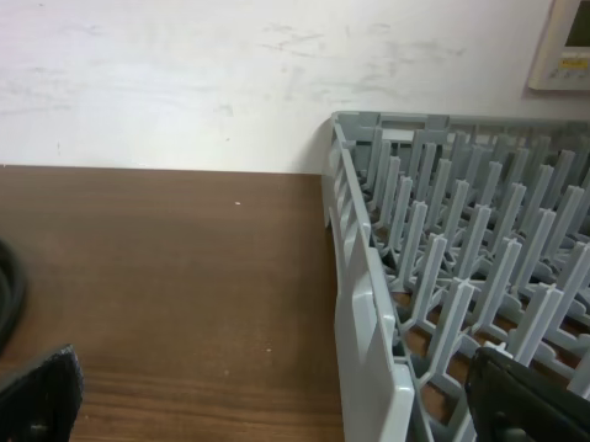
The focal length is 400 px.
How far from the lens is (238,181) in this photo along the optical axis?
0.599m

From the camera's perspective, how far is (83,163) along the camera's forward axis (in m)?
0.615

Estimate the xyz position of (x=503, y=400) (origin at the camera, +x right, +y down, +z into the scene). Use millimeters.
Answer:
(43, 37, 85)

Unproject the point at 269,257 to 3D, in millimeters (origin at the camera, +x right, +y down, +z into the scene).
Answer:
(-29, 39, 429)

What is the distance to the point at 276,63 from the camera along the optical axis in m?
0.545

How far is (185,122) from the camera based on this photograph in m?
0.586

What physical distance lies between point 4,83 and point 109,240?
0.330 m

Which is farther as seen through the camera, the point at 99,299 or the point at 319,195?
the point at 319,195

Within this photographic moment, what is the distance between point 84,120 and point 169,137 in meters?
0.130

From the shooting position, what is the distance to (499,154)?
563mm

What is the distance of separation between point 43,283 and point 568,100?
0.691 m

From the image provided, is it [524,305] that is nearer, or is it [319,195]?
[524,305]

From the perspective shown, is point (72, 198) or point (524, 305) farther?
point (72, 198)

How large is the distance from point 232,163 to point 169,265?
0.255 meters

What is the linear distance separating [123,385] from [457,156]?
1.626ft

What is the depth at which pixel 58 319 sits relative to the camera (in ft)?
1.082

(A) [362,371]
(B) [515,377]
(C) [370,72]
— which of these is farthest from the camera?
(C) [370,72]

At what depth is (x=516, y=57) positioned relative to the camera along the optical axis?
1.787 ft

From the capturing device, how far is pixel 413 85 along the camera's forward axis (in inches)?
22.13

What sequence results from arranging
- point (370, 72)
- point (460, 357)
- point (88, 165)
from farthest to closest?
point (88, 165), point (370, 72), point (460, 357)

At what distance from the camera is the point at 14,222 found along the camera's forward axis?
0.461m

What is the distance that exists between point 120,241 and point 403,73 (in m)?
0.427

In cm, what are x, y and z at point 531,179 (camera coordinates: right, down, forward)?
(30.7, -5.5, 53.9)
